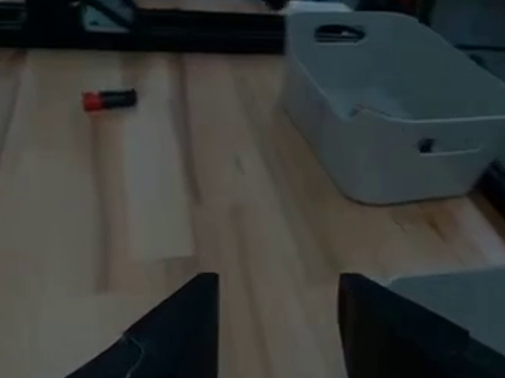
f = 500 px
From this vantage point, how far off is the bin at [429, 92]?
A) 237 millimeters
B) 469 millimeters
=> B)
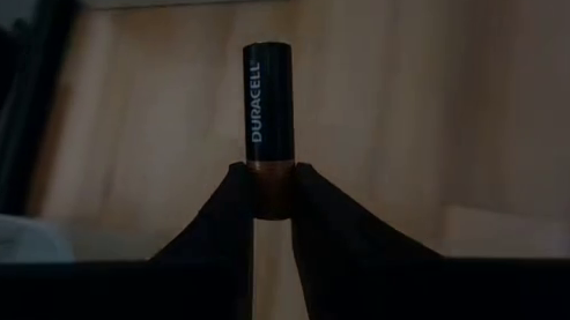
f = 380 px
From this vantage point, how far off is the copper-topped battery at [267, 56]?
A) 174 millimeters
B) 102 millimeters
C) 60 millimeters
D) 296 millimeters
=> B)
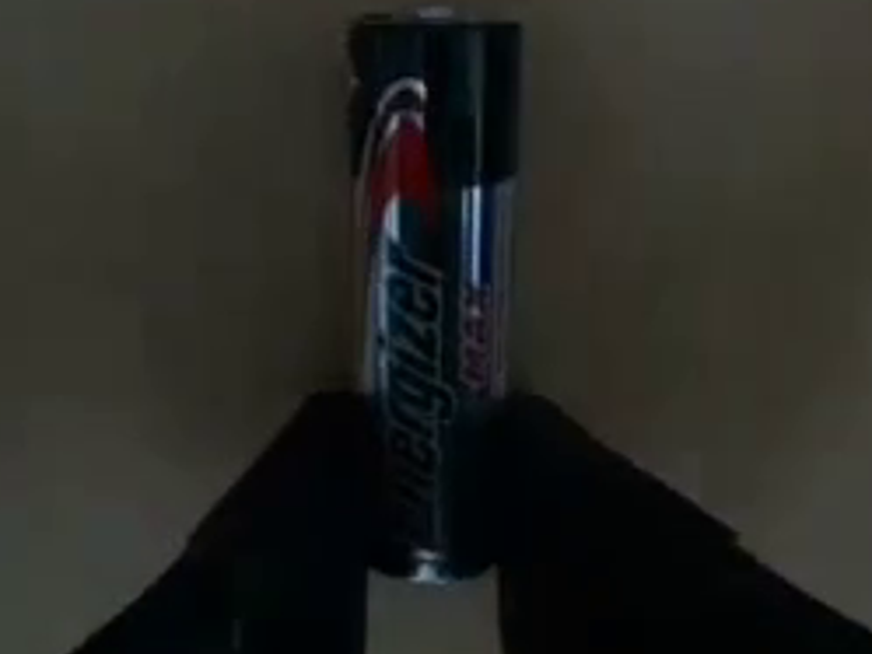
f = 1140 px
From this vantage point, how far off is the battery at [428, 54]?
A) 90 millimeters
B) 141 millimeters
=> A)
